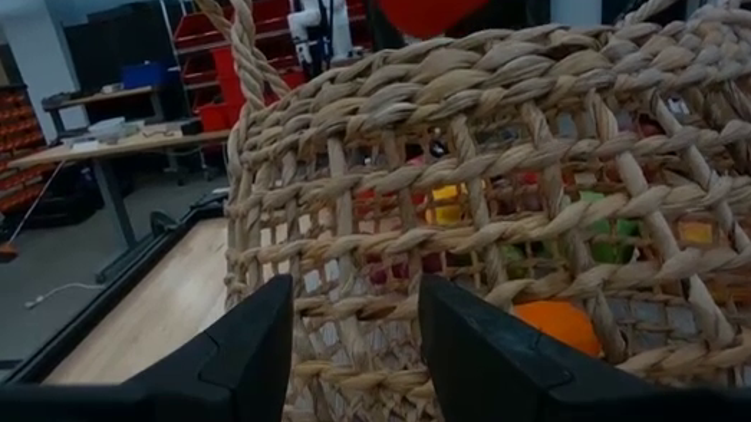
How far ahead of the fingertips, along the gripper's axis, is the basket located at (496,99)?
1: 0.047 m
2: 0.101 m
3: 0.022 m
1
how do i move the hand so it points straight at the basket located at (496,99), left/right and up/down
1: right 0.042 m, then down 0.042 m
2: left 0.042 m, then up 0.042 m
3: right 0.042 m, then up 0.042 m
4: left 0.042 m, then down 0.042 m
3
